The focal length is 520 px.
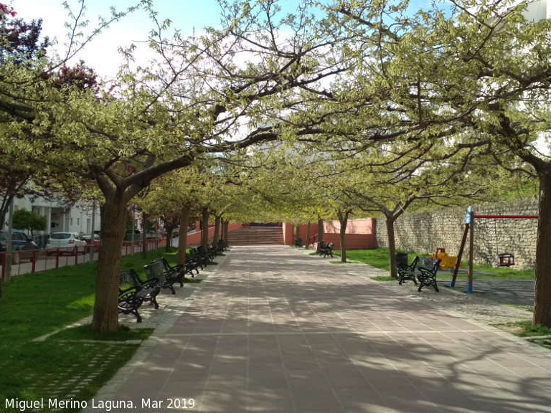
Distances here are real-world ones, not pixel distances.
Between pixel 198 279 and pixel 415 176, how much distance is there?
781 cm

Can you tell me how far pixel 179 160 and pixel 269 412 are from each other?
4.34 metres

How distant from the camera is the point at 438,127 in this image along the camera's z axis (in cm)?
740

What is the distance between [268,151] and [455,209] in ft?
55.9

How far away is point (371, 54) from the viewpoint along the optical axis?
6408mm

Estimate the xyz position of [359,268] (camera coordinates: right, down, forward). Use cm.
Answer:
(363, 267, 2199)

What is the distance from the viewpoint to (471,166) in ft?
36.7

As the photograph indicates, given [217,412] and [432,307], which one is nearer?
[217,412]

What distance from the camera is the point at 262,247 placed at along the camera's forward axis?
159 feet

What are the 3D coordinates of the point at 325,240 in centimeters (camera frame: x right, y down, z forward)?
(427, 291, 4389)

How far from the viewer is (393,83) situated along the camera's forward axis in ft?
20.7

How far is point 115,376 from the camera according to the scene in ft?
18.5

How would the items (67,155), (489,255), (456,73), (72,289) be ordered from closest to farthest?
(456,73)
(67,155)
(72,289)
(489,255)

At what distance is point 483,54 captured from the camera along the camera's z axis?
5.95 m

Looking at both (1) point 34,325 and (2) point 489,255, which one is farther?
(2) point 489,255

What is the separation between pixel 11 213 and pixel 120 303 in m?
8.01

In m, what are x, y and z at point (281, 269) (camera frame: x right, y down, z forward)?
(0.26, 2.60, 21.15)

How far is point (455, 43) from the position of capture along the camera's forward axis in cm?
582

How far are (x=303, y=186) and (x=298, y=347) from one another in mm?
9593

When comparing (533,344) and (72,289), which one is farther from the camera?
(72,289)

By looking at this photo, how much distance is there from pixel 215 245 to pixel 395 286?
50.0ft

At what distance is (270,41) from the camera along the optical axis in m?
7.69

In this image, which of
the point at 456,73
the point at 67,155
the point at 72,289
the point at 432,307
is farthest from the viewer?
the point at 72,289
